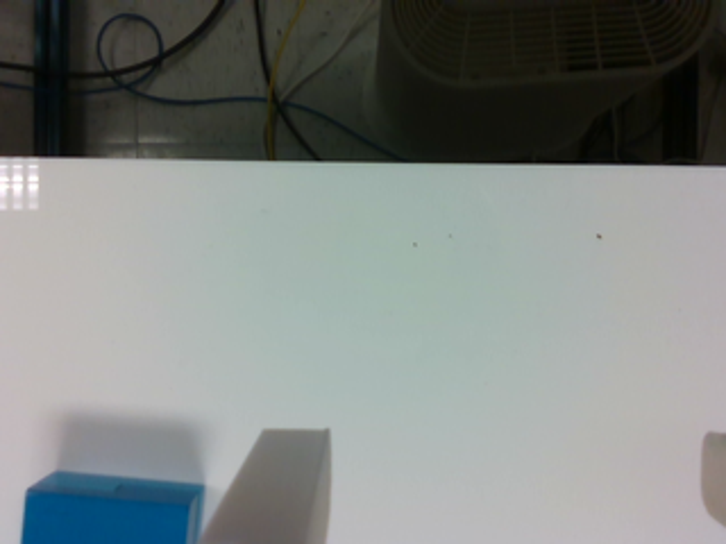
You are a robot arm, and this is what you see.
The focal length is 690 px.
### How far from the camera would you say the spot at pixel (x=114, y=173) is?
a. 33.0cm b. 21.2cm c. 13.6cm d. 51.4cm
a

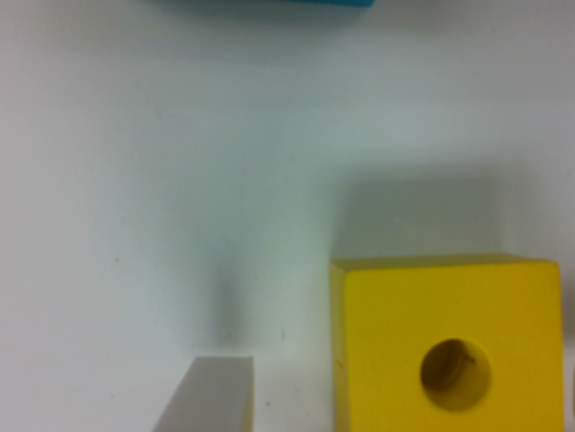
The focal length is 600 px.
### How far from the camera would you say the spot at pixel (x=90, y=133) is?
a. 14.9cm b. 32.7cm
a

